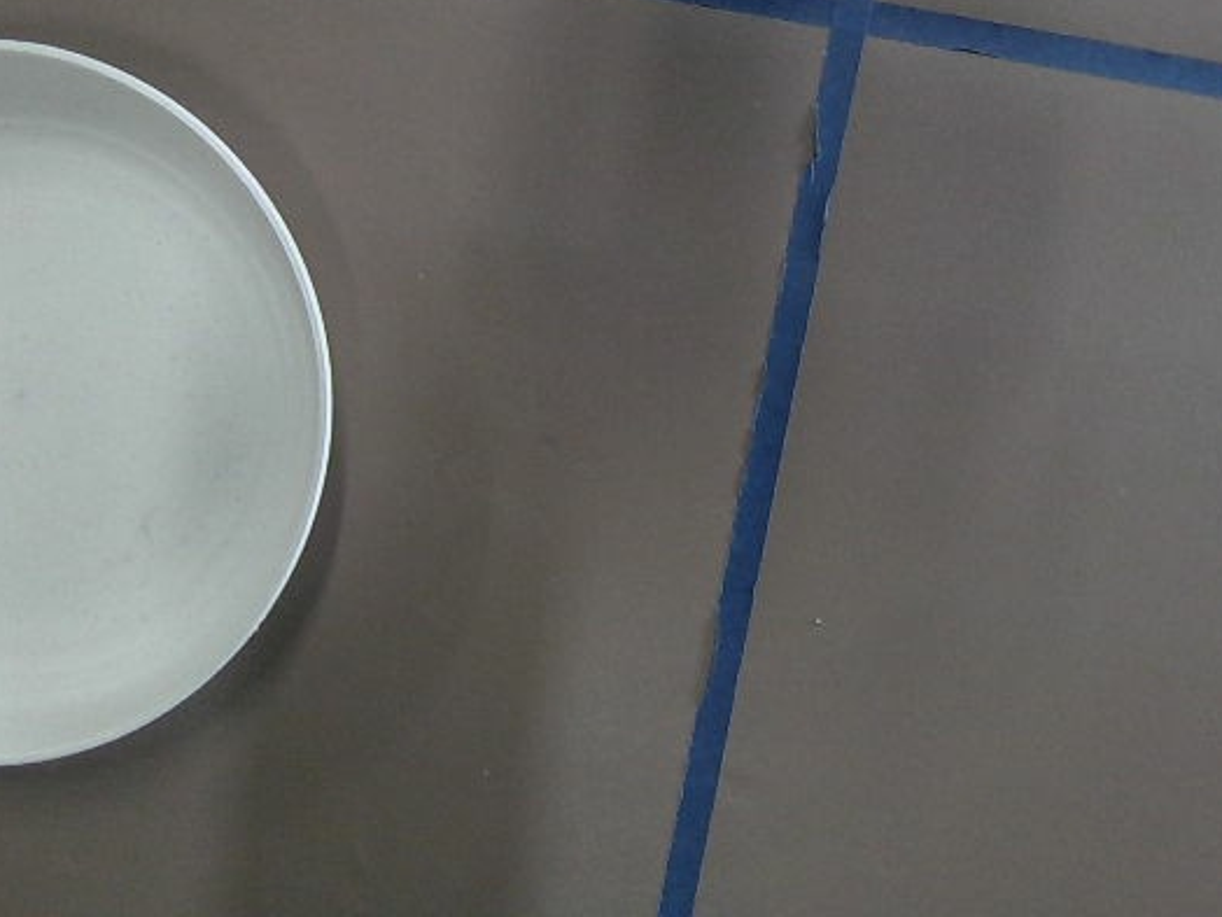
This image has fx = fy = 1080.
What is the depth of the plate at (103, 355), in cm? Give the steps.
Actual size ≈ 19.7 cm
Edges: (102, 64), (102, 743)
Size in the image = 743 − 64 = 679 px
Depth = focal length × actual size ÷ size in the image = 1080 × 19.7 ÷ 679 = 31.3 cm
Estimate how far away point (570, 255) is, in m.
0.323
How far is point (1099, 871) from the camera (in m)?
0.322
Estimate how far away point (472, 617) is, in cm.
32.7
